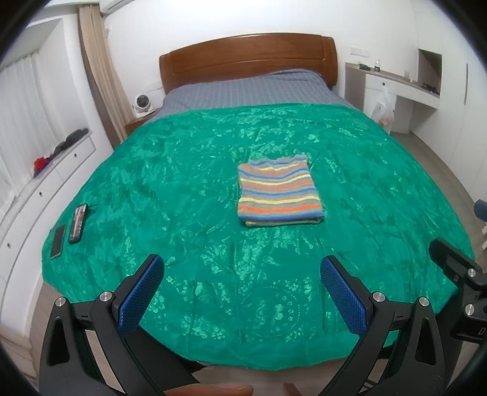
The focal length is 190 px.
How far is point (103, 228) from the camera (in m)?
0.445
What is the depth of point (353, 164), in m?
0.510
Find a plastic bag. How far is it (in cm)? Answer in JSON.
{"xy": [383, 107], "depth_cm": 119.4}
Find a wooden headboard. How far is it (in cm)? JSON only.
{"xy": [248, 58], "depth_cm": 144.1}
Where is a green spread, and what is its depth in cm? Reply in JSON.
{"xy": [183, 183], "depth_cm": 54.3}
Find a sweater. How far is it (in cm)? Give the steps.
Location: (279, 195)
Edges: (240, 194), (315, 187)
Size in the image = sqrt((315 - 240)**2 + (194 - 187)**2) = 75 px
Actual size ~ 18.2 cm
Distance = focal length * actual size / size in the image = 190 * 18.2 / 75 = 46.1 cm
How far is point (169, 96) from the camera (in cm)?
153.9
